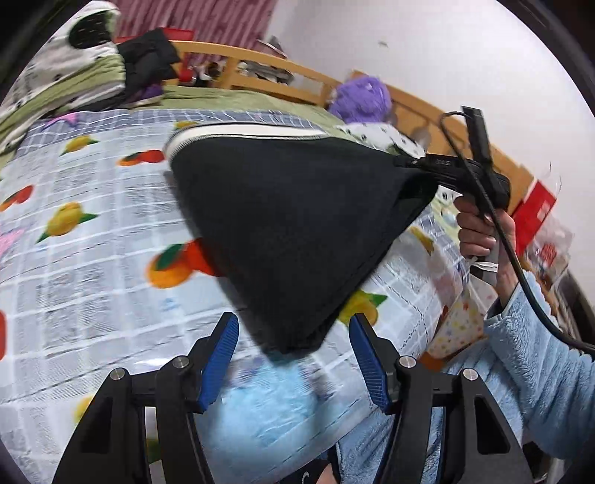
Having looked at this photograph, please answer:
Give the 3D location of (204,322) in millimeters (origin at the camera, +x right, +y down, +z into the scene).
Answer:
(-66, 47, 157)

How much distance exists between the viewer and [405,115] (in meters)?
1.043

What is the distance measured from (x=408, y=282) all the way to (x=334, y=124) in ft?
3.621

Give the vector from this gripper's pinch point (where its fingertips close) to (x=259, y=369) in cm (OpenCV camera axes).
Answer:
(-2.3, 4.3, 1.6)

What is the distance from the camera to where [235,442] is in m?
0.106

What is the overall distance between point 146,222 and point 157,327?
122 mm

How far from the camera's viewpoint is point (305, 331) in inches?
5.85

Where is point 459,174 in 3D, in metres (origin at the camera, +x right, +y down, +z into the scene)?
(0.203, -0.103, 0.212)

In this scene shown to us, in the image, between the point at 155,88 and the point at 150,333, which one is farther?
the point at 155,88

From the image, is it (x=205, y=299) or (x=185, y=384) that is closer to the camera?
(x=185, y=384)

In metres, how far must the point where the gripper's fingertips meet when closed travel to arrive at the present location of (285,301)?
0.024

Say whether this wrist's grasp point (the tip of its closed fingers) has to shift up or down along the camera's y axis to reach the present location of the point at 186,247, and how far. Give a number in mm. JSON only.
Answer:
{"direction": "up", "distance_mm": 45}

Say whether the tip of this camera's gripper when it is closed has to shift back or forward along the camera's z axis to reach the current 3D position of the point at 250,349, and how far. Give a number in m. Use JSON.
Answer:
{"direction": "forward", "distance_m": 0.025}

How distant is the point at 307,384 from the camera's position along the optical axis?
150mm

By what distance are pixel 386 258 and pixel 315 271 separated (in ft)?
0.578

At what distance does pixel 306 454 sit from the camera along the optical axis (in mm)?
115

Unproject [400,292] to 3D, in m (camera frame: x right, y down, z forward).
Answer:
(0.133, 0.042, 0.260)

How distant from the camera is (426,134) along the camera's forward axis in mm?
992

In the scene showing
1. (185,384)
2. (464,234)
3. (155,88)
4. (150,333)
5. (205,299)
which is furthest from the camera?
(155,88)

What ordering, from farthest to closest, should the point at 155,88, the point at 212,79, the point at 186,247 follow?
the point at 212,79 > the point at 155,88 > the point at 186,247

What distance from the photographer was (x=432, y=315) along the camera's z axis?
256 mm

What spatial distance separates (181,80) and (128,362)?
191.9 cm

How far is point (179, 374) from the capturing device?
0.065m

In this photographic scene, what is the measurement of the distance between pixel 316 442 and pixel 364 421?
0.158 ft

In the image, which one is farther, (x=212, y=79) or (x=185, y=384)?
(x=212, y=79)

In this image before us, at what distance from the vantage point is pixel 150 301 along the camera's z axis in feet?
0.494

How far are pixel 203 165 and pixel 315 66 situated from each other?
6.536 ft
